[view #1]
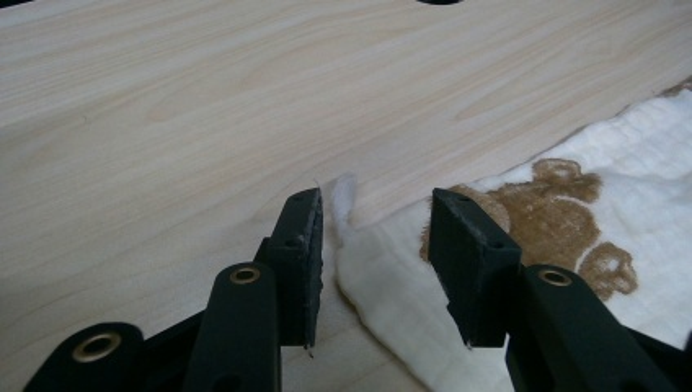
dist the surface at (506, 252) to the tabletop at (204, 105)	14.2 cm
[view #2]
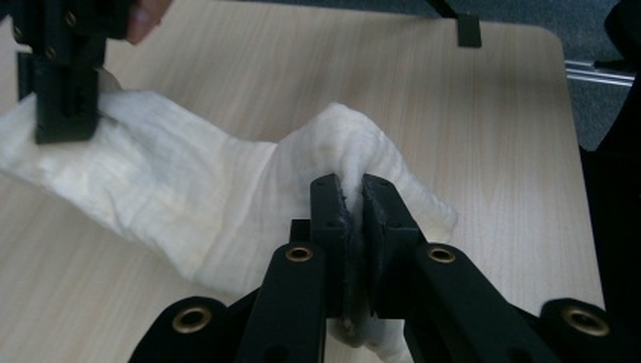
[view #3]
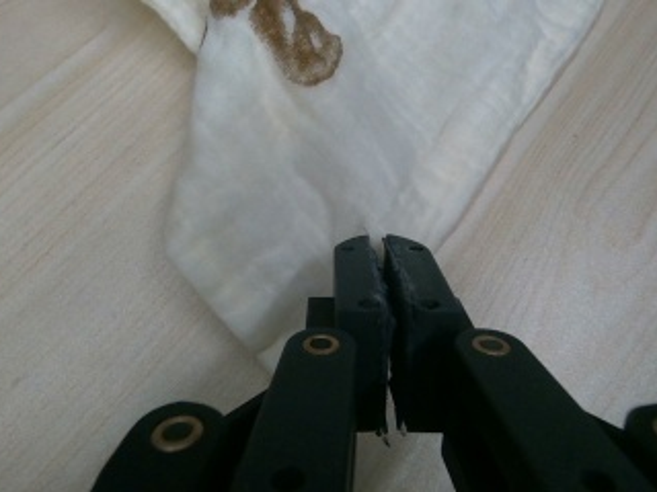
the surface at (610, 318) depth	11.6 cm
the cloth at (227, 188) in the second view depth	16.1 cm
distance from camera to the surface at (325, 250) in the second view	7.9 cm
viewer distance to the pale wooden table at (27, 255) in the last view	11.5 cm
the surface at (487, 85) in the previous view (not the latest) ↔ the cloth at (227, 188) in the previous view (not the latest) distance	24.4 cm
